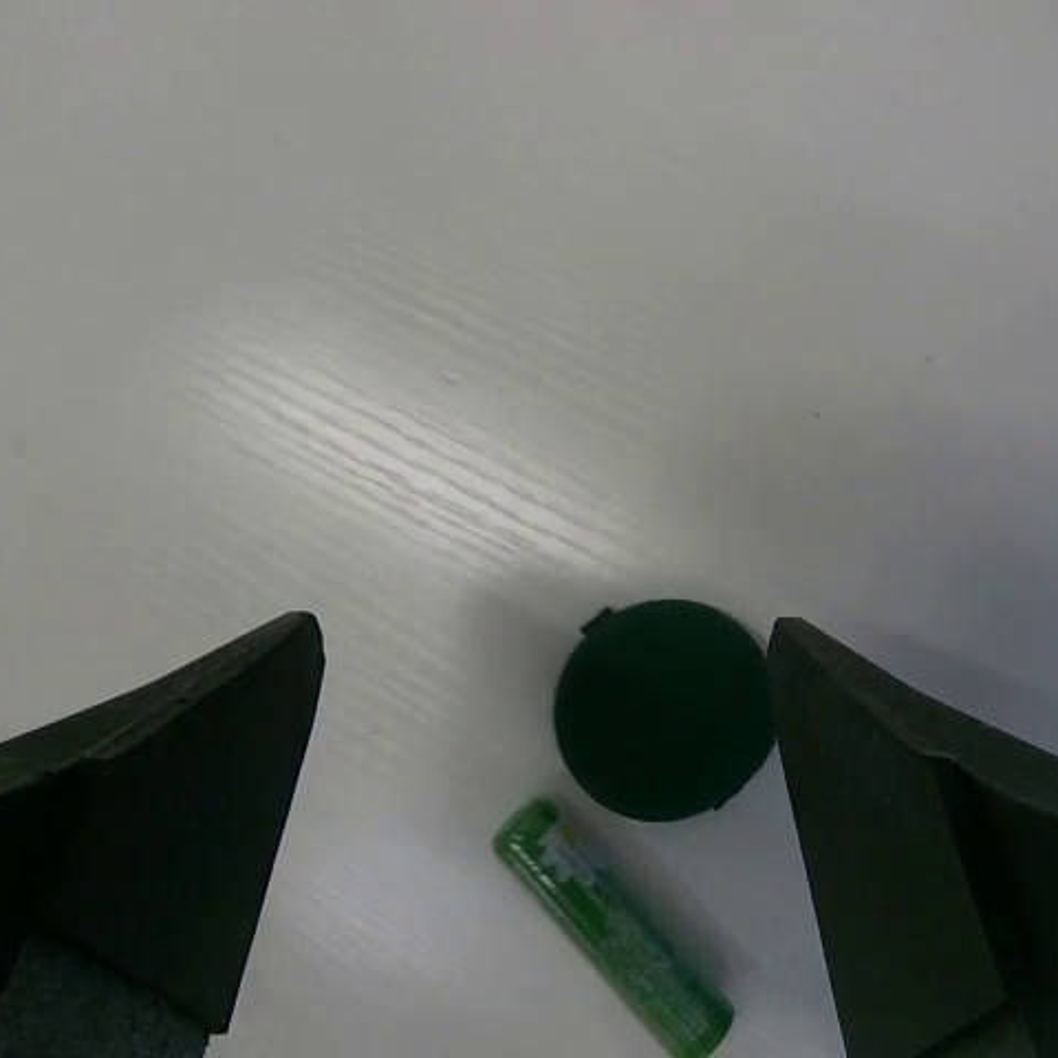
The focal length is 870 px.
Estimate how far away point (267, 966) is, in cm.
22.4
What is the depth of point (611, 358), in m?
0.216
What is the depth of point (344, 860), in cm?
22.2
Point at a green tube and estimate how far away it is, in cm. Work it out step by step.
Pixel: (684, 1012)
Edge pixels: (589, 954), (641, 909)
Span in the image = √((641 - 589)² + (954 - 909)²) = 69 px
Real span ≈ 1.6 cm
Depth = focal length · real span / span in the image = 870 · 1.6 / 69 = 20.2 cm
